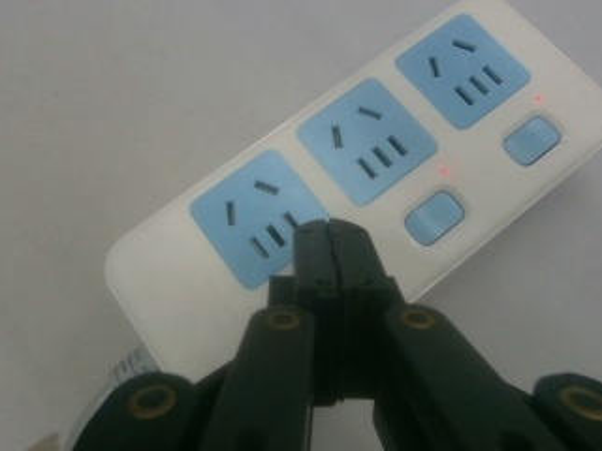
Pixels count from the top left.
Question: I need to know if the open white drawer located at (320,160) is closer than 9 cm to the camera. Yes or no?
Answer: No open white drawer in view, so I can't say.

Question: How far is the point at (245,344) from me, looking through this camera? [centimetres]
Answer: The point at (245,344) sits about 6.5 cm away.

Question: Do you have the white power strip in sight? Yes or no?
Answer: Yes.

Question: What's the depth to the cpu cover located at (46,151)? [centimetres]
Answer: I'd need a view that shows the cpu cover, and this one doesn't.

